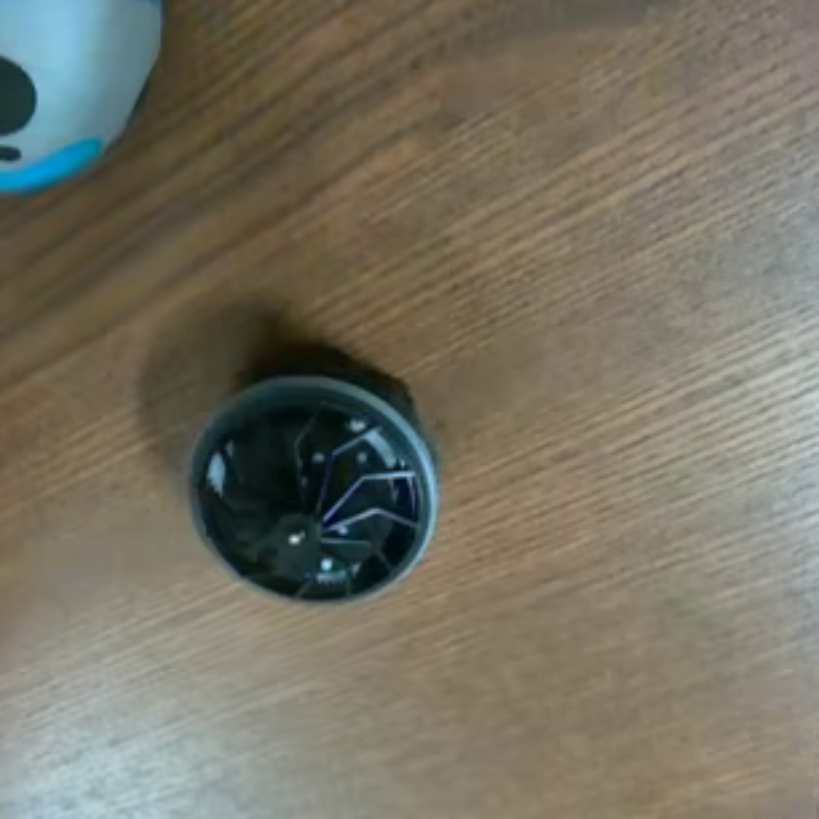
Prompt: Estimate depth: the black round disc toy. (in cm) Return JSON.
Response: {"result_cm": 17.4}

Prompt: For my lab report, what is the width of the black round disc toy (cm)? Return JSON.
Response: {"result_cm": 5.0}

